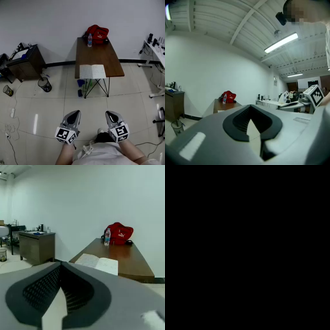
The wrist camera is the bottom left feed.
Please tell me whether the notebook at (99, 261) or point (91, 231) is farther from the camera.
Point (91, 231)

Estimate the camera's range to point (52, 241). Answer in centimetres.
178.1 centimetres

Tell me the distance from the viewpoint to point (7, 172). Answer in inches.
63.7 inches

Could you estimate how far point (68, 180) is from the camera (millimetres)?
1362 millimetres

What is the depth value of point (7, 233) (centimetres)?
14.7 centimetres

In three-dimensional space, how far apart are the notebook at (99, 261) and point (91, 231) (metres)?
0.917 metres

